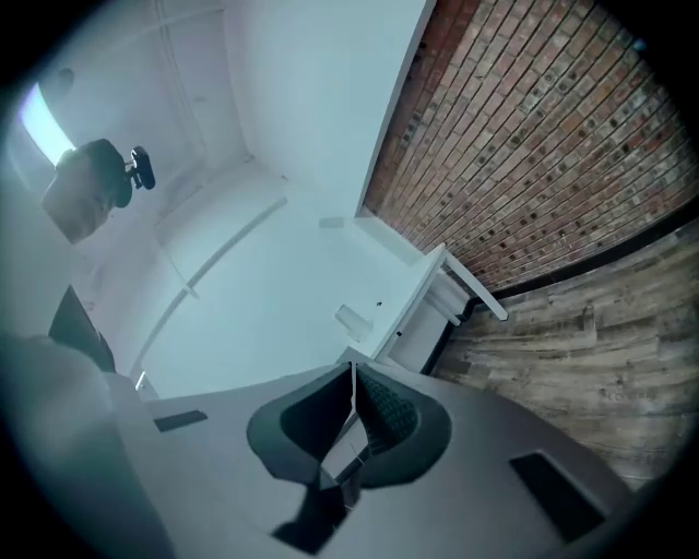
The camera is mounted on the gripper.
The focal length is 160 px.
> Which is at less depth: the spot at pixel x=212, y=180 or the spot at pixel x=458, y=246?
The spot at pixel x=458, y=246
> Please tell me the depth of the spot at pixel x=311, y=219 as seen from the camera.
1.42 meters
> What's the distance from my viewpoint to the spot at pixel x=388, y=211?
1.25 meters
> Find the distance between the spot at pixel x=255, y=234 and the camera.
1.31 meters
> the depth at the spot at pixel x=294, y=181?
1.38 meters
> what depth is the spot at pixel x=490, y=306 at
0.90 meters
